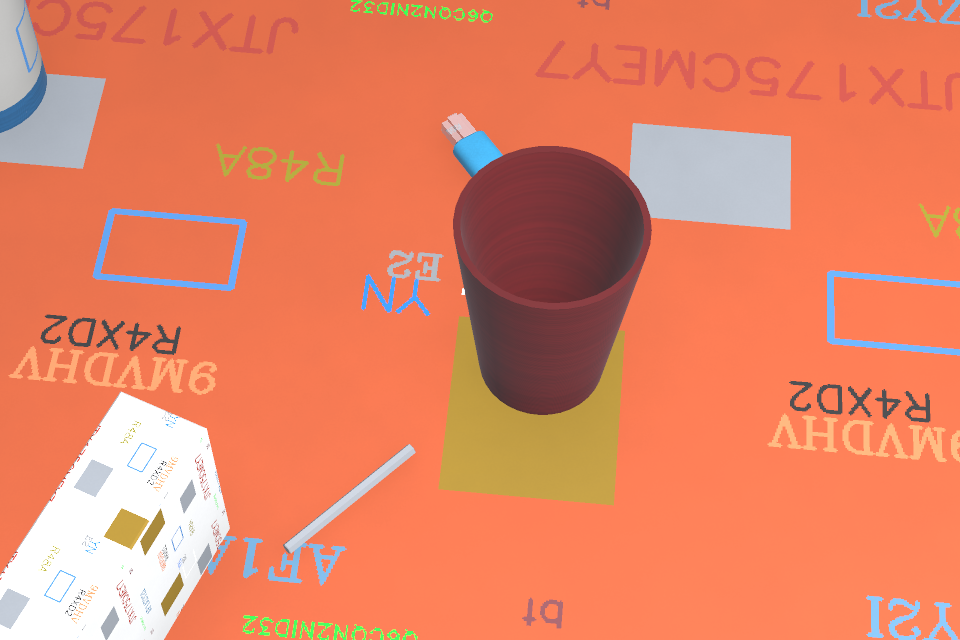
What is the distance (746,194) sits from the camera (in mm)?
888

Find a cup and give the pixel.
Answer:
(548,255)

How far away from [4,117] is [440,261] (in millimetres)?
223

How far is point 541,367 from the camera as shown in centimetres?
77.6

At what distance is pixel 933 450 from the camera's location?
81.6cm

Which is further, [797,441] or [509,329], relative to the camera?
[797,441]

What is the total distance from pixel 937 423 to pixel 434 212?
0.25 metres

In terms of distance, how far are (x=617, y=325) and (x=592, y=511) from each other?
0.08 meters

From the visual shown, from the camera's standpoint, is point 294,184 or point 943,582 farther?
point 294,184

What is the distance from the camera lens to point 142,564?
2.314 feet

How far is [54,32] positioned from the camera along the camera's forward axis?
3.066 ft

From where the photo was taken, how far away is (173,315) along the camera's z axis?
0.85 metres

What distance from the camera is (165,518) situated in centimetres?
71.0

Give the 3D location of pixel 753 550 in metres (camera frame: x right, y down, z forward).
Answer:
(0.116, 0.098, 0.790)

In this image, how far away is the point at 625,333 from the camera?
2.774ft

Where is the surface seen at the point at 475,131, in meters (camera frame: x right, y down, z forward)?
(-0.002, -0.090, 0.893)

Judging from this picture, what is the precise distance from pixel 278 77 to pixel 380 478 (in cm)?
23.0

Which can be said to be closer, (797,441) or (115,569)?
(115,569)
